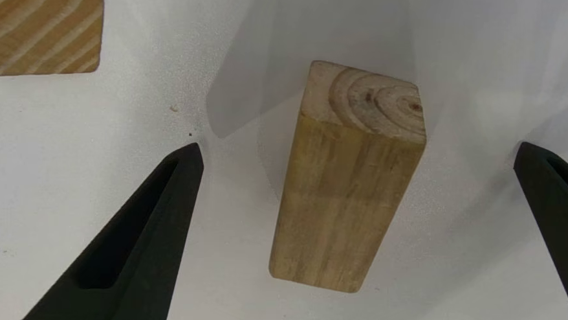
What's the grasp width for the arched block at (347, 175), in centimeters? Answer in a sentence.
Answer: Edge to edge, the arched block at (347, 175) spans 2.9 cm.
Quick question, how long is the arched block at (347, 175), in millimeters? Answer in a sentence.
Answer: The estimate for the length of the arched block at (347, 175) is 65 mm.
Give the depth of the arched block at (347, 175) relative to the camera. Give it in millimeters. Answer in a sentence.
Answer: The arched block at (347, 175) is at a depth of 100 mm.
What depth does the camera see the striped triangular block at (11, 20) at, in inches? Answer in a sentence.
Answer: From where the picture was taken, the striped triangular block at (11, 20) is about 3.9 in away.
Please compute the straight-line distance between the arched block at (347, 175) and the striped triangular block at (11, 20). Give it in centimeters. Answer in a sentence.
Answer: The Euclidean distance from the arched block at (347, 175) to the striped triangular block at (11, 20) measures 8.8 cm.
